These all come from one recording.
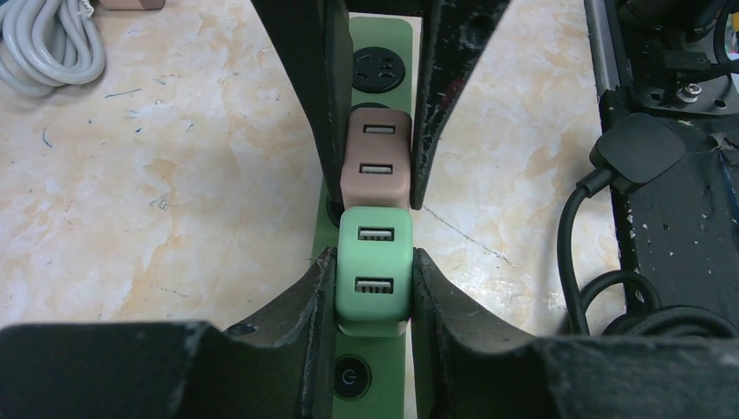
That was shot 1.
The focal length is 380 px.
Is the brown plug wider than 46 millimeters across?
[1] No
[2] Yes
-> 1
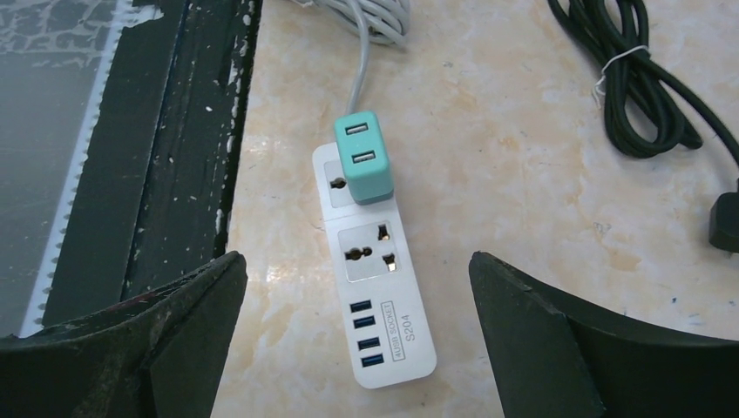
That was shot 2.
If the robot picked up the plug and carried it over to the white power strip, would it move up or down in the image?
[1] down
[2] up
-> 1
